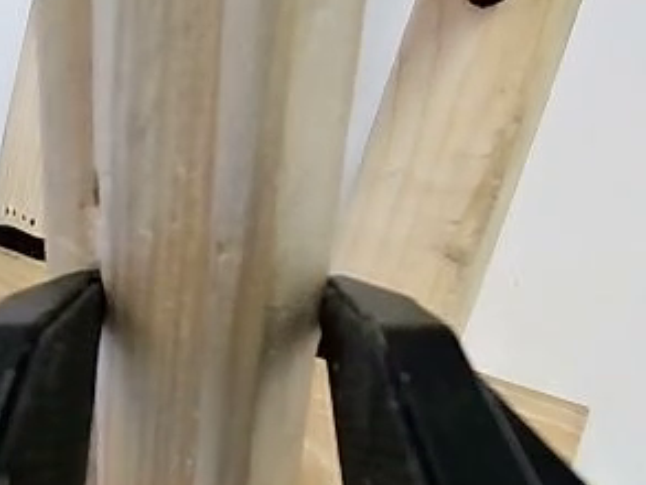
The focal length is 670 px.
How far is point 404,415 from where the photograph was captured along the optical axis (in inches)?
2.67

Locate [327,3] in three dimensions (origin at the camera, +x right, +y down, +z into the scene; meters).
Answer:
(0.000, -0.030, 0.084)

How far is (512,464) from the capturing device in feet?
0.22

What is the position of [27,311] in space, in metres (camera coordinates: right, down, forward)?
(-0.035, 0.008, 0.076)

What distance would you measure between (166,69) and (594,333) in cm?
19.5

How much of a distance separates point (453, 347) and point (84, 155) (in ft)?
0.19

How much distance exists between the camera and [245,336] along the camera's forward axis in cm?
9.3

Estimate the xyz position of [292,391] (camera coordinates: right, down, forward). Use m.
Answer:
(-0.005, 0.022, 0.101)

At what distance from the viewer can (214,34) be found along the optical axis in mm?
81

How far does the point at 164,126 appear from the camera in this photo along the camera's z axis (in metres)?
0.09

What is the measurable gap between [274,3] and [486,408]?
52mm

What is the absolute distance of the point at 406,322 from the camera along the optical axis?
0.08 m

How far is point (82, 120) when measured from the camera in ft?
0.31

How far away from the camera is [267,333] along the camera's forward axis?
0.10 meters

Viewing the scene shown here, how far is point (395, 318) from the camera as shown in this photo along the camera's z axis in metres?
0.08
